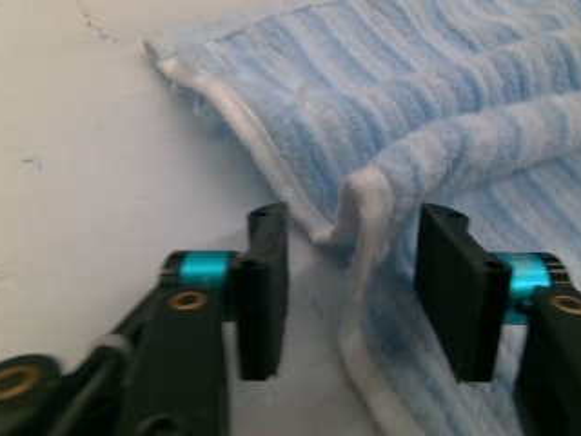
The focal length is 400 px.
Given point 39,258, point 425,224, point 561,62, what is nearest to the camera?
point 425,224

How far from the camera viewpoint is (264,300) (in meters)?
0.07

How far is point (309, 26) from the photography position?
0.537 ft

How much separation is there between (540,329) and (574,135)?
0.294 feet

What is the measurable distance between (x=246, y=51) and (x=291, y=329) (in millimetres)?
105

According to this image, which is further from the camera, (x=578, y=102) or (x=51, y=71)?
(x=51, y=71)

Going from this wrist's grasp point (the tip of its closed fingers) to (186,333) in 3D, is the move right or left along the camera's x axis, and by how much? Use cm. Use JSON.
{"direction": "left", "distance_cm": 3.3}

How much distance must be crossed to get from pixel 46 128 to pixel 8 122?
1.2 centimetres

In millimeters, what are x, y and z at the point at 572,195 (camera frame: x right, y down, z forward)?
(92, -7, 122)

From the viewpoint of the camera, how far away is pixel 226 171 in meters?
0.13

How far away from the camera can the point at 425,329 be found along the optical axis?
0.09 m

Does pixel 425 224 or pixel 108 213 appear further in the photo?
pixel 108 213

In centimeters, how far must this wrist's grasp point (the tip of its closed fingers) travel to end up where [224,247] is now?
3.6

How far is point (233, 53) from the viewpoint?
0.481 ft

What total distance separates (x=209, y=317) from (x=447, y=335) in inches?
1.87

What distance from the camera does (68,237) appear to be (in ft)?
0.38

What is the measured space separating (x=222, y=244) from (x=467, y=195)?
0.242 ft

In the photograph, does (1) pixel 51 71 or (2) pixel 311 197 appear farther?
(1) pixel 51 71

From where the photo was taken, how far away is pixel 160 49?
0.15 metres

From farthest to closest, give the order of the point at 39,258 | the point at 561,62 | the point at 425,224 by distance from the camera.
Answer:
1. the point at 561,62
2. the point at 39,258
3. the point at 425,224

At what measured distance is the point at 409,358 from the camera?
8.5cm

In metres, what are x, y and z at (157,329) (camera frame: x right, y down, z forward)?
(-0.020, 0.017, 0.060)

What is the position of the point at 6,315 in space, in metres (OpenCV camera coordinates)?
(-0.071, 0.024, 0.103)

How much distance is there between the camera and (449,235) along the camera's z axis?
7.9 cm

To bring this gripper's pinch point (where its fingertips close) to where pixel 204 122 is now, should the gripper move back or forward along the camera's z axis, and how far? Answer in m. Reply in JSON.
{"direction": "forward", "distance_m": 0.026}

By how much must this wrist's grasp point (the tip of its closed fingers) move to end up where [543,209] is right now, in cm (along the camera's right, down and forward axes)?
(6.1, -1.0, 0.3)

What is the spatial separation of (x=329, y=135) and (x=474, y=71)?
64 millimetres
